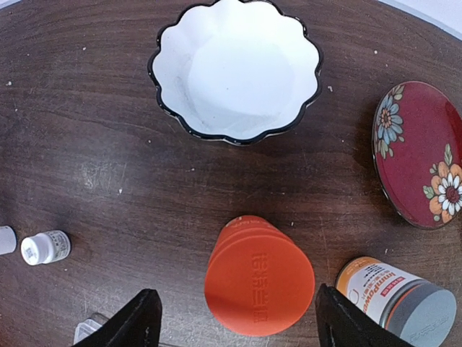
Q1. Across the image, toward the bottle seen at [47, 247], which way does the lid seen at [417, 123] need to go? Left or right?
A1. left

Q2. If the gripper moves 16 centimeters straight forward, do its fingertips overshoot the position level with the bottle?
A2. yes

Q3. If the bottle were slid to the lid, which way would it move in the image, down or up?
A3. up

